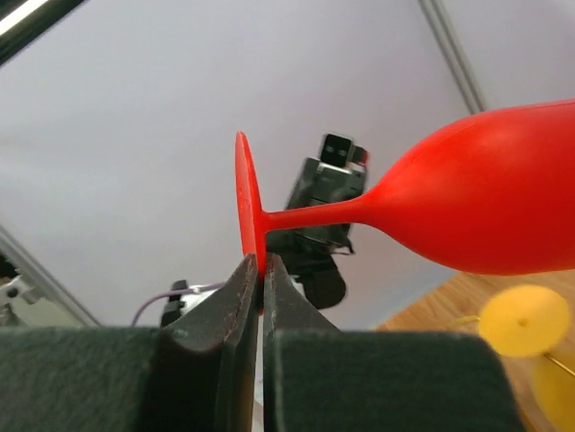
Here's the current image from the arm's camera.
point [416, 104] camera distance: 862 millimetres
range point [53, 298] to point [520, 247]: 966 millimetres
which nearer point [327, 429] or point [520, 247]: point [327, 429]
